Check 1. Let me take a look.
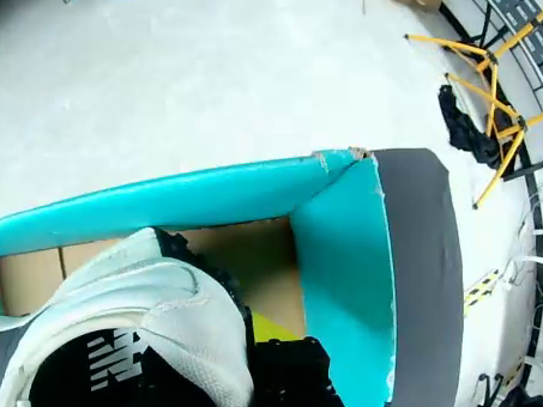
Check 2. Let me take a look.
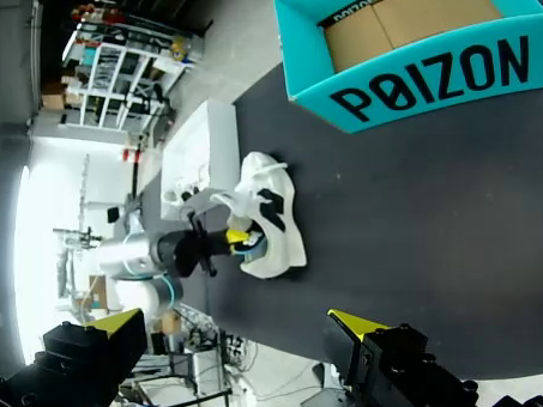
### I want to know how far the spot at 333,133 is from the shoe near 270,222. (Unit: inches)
around 8.4 inches

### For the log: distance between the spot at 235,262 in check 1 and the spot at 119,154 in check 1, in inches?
around 6.5 inches

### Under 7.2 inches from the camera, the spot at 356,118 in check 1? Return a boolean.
false

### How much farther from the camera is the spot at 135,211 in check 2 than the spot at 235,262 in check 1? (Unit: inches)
50.5 inches

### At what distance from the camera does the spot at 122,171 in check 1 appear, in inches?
around 9.0 inches

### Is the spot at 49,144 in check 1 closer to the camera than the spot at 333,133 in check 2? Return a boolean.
true

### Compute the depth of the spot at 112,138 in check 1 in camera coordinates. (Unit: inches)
around 9.1 inches

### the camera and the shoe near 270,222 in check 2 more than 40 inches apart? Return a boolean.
false

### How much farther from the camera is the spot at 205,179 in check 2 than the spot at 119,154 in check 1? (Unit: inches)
22.8 inches

